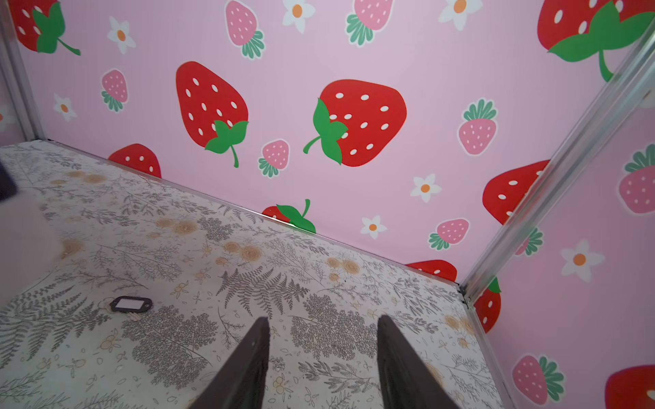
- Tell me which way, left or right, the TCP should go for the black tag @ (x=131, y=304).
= left
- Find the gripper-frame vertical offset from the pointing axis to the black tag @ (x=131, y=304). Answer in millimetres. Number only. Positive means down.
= 185
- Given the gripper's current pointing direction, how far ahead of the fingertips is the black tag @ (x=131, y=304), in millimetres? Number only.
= 169
